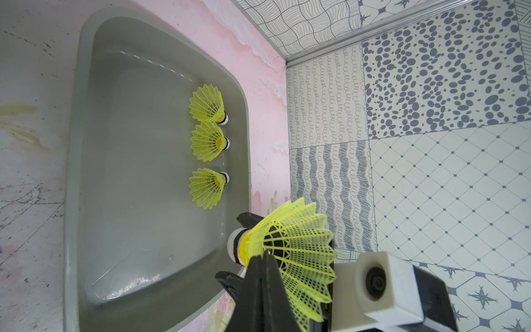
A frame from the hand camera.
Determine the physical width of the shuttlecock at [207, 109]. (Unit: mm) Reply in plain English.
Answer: The real-world width of the shuttlecock at [207, 109] is close to 64 mm.
